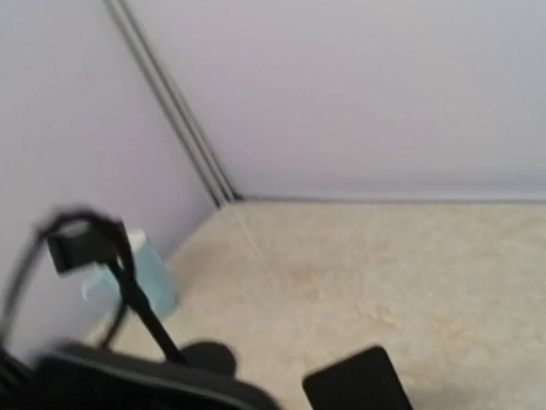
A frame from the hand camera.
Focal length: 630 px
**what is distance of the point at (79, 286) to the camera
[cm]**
I'd say 94.2 cm.

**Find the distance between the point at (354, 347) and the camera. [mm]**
I'd say 640 mm.

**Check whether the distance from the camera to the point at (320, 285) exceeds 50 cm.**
yep

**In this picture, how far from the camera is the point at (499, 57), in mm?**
Approximately 661 mm.

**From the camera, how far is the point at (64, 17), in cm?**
The point at (64, 17) sits about 92.0 cm away.

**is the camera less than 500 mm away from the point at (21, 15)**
nope

